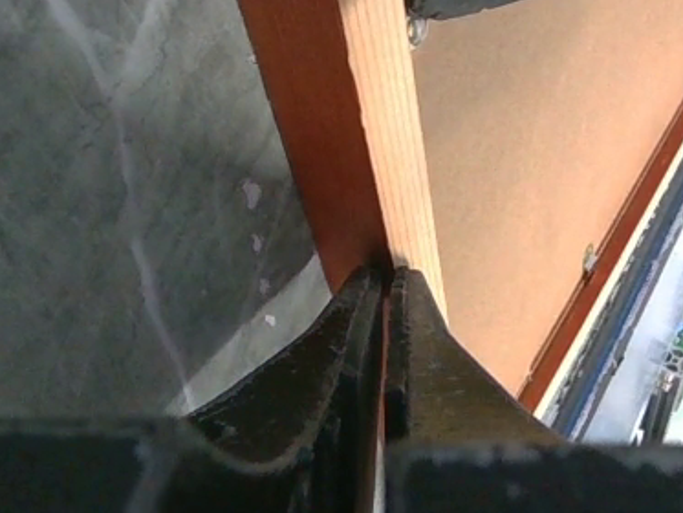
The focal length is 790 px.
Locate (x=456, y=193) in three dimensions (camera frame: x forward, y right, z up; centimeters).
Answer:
(18.6, 2.8, 1.5)

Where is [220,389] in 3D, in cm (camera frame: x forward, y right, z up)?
(14.8, -2.1, -2.4)

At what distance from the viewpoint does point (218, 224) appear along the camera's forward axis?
0.419ft

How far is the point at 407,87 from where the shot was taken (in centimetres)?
12.0

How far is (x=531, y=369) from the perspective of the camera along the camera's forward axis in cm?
31.1

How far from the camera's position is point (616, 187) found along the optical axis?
0.32 metres

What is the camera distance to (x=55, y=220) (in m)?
0.10

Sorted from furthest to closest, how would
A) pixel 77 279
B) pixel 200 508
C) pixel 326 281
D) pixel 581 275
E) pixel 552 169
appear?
pixel 581 275 > pixel 552 169 > pixel 326 281 > pixel 77 279 > pixel 200 508

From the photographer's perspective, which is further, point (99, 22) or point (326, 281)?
point (326, 281)

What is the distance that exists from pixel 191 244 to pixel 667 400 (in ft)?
3.30

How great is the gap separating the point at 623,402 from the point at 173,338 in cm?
61.3

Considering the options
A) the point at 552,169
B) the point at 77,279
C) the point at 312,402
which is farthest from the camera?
the point at 552,169

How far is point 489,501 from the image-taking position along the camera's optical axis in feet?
0.10

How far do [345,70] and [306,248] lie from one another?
0.166 ft

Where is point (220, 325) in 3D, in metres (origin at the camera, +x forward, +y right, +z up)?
(0.139, -0.020, -0.011)

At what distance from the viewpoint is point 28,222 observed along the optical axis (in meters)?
0.10

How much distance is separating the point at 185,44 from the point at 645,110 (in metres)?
0.26

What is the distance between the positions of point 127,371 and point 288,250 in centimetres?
3.7

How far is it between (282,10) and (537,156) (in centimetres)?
13.5

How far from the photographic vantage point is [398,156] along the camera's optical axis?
127mm

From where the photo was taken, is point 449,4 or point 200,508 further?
point 449,4

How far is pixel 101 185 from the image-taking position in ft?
0.34

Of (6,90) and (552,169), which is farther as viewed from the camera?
(552,169)
